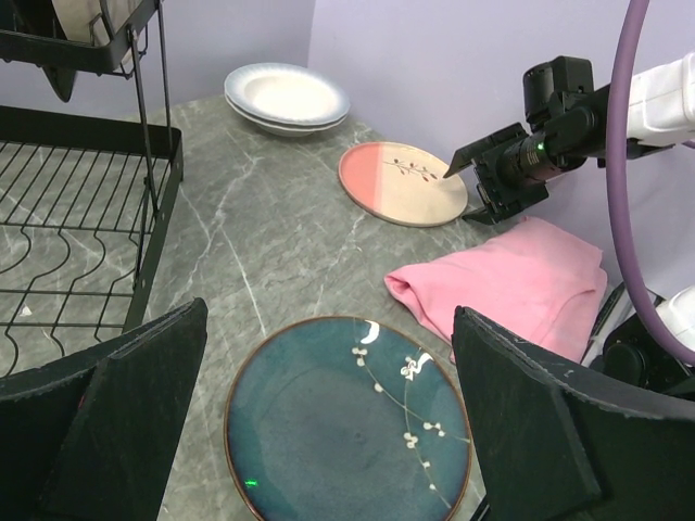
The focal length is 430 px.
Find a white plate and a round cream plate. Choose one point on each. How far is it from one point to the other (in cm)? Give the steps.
White plate: pixel (280, 92), depth ≈ 74.9 cm
Round cream plate: pixel (394, 179), depth ≈ 67.8 cm
Difference in the image plane ≈ 25.6 cm
Depth difference = 74.9 - 67.8 = 7.1 cm
Straight-line distance = sqrt(difference in the image plane^2 + depth difference^2) = sqrt(25.6^2 + 7.1^2) = 26.6 cm
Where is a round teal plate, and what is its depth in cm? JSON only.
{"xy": [345, 422], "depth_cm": 38.4}
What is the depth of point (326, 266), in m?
0.524
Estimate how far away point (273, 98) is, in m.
0.736
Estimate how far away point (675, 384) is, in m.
0.326
